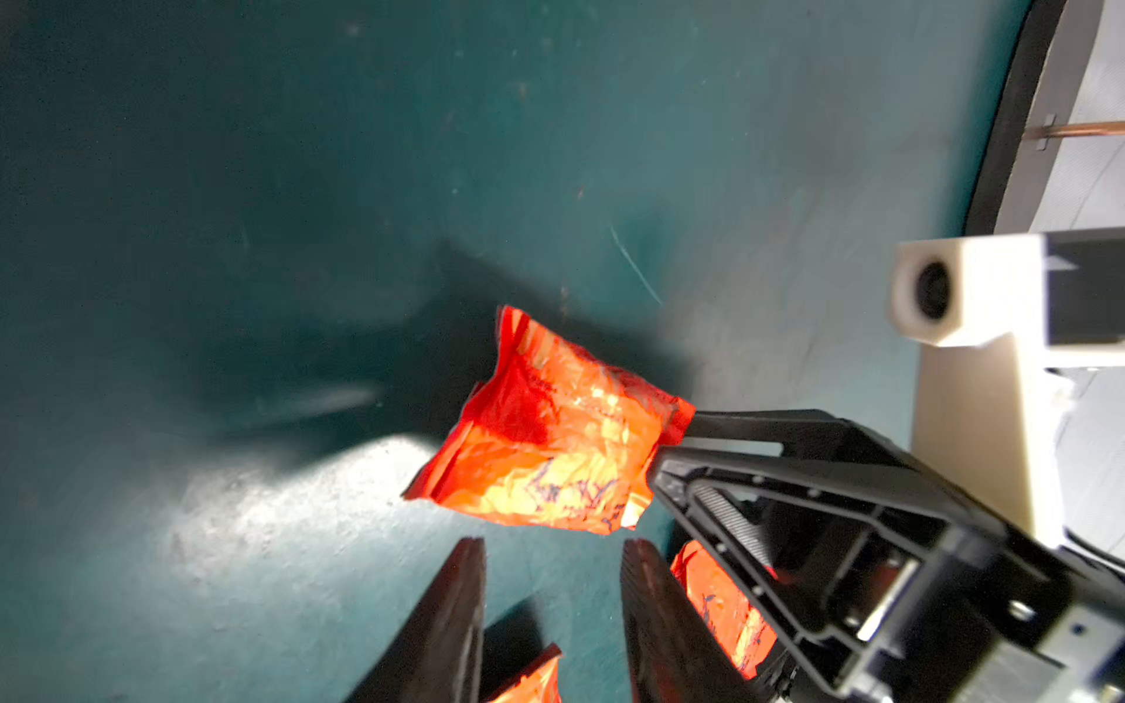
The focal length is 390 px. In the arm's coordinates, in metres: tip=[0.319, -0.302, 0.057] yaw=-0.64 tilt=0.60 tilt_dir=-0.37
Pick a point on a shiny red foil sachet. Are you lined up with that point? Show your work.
Shiny red foil sachet: at (551, 435)
Where the gripper would land if it went straight down: (523, 519)
Error right in the picture ≈ 0.011 m
Error up in the picture ≈ 0.021 m
Picture right, in the arm's axes = (cos(yaw), sin(yaw)) = (cos(-0.64), sin(-0.64)) = (0.802, -0.597)
Picture up, in the arm's axes = (-sin(yaw), cos(yaw)) = (0.597, 0.802)
Move = error right × picture right + error up × picture up = 0.011 × (0.802, -0.597) + 0.021 × (0.597, 0.802) = (0.021, 0.010) m
New position = tip + move = (0.319, -0.302) + (0.021, 0.010) = (0.340, -0.292) m
Length of the move = √(0.021² + 0.010²) = 0.023 m
Lined up (within 0.02 m)? 0.023 ≥ 0.02, so no
